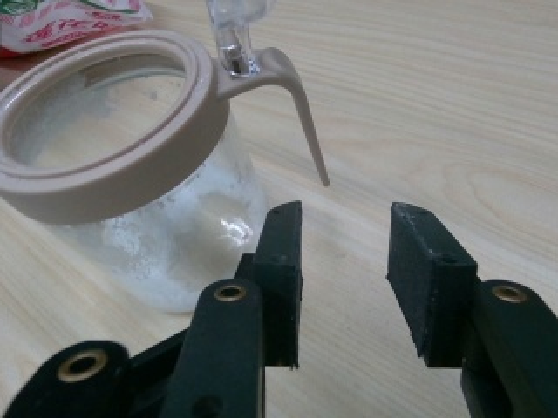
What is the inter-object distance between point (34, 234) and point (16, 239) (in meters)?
0.010

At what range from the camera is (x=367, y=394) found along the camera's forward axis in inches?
5.56

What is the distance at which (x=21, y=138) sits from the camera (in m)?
0.133

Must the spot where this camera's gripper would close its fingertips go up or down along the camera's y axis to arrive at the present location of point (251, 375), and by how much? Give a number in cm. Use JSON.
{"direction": "down", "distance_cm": 1.7}

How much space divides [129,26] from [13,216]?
21.2 cm

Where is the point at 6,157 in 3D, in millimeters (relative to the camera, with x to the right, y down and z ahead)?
(-79, -15, 118)

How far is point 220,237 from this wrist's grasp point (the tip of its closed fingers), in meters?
0.056

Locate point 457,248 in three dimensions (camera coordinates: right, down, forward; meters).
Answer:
(0.037, 0.008, 0.075)

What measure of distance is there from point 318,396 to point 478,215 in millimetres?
111

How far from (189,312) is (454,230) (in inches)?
5.10

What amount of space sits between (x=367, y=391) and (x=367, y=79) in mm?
194

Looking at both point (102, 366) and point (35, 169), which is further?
point (35, 169)

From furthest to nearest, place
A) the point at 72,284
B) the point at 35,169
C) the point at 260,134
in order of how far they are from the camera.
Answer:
the point at 260,134
the point at 72,284
the point at 35,169

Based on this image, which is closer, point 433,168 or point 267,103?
point 433,168

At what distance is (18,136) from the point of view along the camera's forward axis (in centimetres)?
13.2

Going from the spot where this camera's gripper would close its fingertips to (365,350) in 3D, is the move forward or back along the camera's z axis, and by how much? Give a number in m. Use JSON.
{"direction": "forward", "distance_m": 0.040}

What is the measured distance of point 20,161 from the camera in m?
0.127

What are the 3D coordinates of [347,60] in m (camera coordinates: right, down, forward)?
(0.050, -0.108, 0.270)

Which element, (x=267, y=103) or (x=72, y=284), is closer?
(x=72, y=284)

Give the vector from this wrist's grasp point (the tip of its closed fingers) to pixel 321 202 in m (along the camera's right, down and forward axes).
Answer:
(0.004, -0.010, 0.088)

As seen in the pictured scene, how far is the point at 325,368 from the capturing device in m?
0.150

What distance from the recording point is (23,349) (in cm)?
18.6

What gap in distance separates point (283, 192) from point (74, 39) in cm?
27.4

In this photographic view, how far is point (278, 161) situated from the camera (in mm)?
223

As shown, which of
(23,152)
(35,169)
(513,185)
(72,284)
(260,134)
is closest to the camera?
(35,169)

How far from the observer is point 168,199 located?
12.1cm

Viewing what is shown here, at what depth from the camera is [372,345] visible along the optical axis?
15.1 cm
